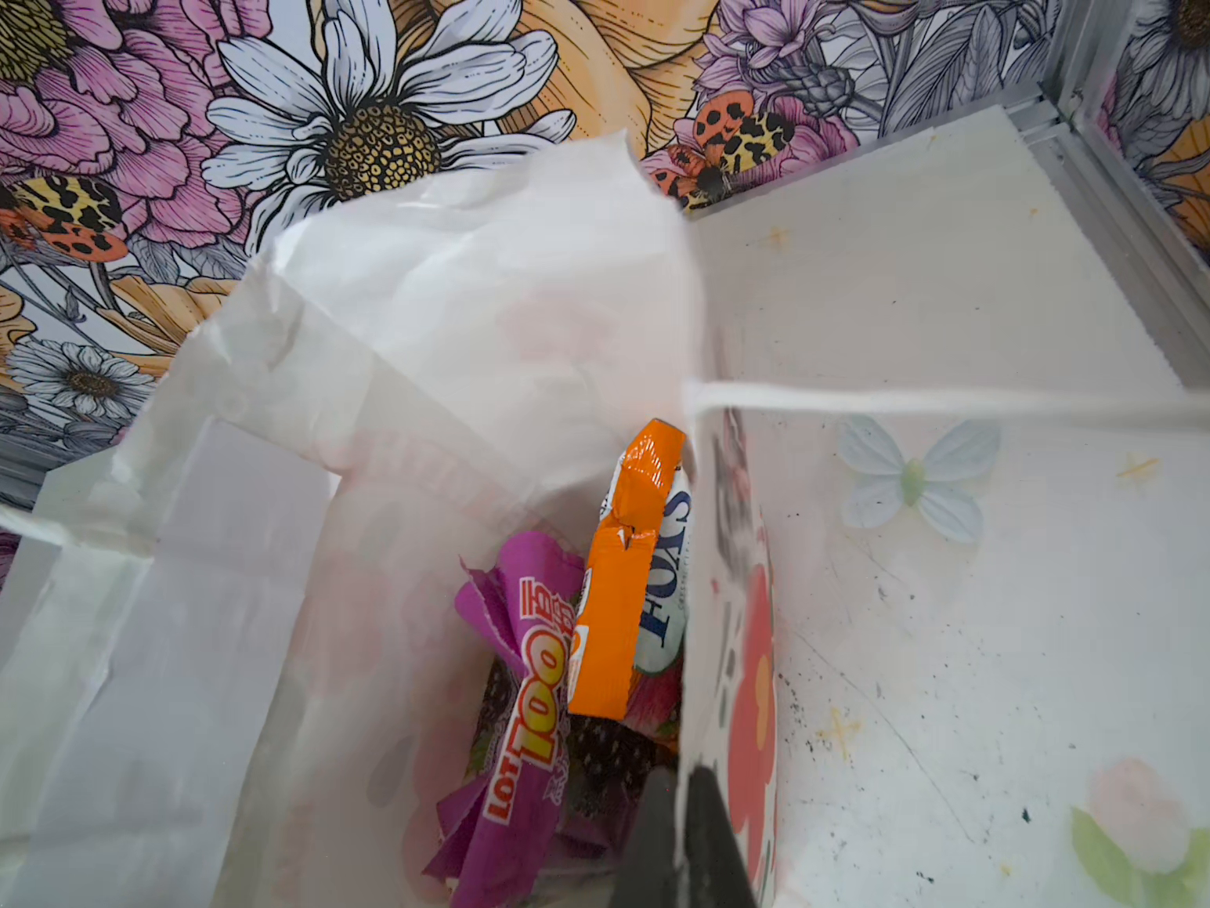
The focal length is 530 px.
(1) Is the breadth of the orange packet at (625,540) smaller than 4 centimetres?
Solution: Yes
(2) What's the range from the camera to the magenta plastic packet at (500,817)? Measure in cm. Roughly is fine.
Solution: Approx. 17 centimetres
